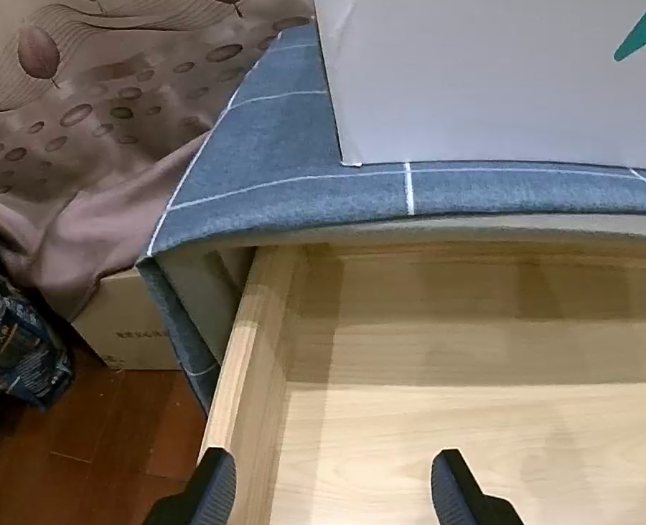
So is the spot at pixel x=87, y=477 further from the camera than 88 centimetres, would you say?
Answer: no
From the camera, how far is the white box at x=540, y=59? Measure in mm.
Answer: Approximately 168 millimetres.
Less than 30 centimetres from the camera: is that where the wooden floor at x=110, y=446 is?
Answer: no
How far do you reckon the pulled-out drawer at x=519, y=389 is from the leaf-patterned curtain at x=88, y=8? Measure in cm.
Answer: approx 59.7 centimetres
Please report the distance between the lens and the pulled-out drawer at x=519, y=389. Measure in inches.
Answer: Roughly 10.5 inches from the viewpoint.
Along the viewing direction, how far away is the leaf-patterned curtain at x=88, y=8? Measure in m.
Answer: Maybe 0.420 metres.
